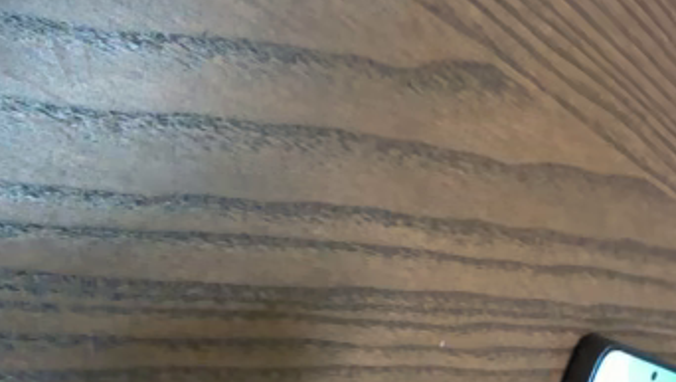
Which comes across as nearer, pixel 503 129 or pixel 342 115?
pixel 342 115

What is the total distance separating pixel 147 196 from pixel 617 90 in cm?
13.7

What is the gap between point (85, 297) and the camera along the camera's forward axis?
0.328 feet

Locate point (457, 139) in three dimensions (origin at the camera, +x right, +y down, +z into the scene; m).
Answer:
(0.026, -0.011, 0.146)

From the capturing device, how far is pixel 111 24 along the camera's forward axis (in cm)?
9.5

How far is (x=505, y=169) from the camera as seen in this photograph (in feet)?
0.52

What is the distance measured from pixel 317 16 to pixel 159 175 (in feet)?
0.13

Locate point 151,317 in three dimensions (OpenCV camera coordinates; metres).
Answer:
(-0.032, 0.022, 0.108)

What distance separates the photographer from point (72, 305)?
0.10 meters

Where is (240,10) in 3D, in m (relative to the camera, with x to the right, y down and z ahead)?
(-0.017, -0.030, 0.108)

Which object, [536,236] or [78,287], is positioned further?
[536,236]

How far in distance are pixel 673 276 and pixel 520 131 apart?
10.5cm

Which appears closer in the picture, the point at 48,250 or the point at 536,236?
the point at 48,250

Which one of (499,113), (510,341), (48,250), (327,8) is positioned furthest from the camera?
(510,341)

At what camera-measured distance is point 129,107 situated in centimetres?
9.9

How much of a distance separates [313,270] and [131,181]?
42 mm

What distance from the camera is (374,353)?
14.2 centimetres

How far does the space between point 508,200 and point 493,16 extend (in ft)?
0.15

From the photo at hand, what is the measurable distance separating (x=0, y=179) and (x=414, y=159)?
0.08m

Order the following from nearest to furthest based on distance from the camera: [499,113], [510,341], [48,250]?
[48,250] → [499,113] → [510,341]

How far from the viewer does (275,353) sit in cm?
12.5

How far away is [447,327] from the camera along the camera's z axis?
0.16 metres

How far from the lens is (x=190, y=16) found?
0.10 m
